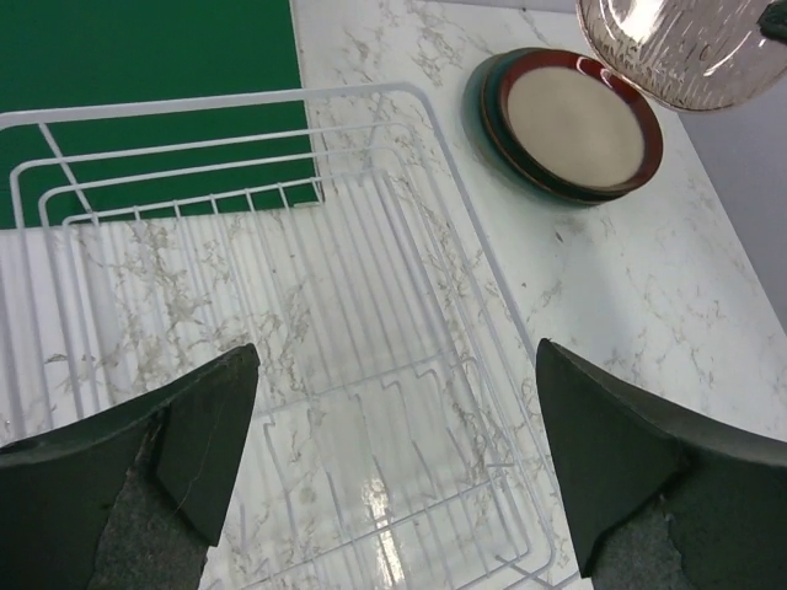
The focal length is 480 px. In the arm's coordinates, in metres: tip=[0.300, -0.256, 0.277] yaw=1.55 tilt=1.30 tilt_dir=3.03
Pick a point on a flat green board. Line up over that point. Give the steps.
Flat green board: at (148, 49)
Where the gripper would land: (303, 448)
Offset right in the picture ≈ -0.165 m
Offset up in the picture ≈ 0.323 m
Picture right, in the arm's axes = (cos(yaw), sin(yaw)) = (cos(1.55), sin(1.55)) = (0.021, 1.000)
Picture up, in the arm's axes = (-sin(yaw), cos(yaw)) = (-1.000, 0.021)
Move = offset right × picture right + offset up × picture up = -0.165 × (0.021, 1.000) + 0.323 × (-1.000, 0.021) = (-0.326, -0.158) m
Target = tip + move = (0.300, -0.256) + (-0.326, -0.158) = (-0.026, -0.414) m
Length of the move = √((-0.326)² + (-0.158)²) = 0.362 m
Lined up to begin with (within 0.02 m)? 0.362 ≥ 0.02, so no
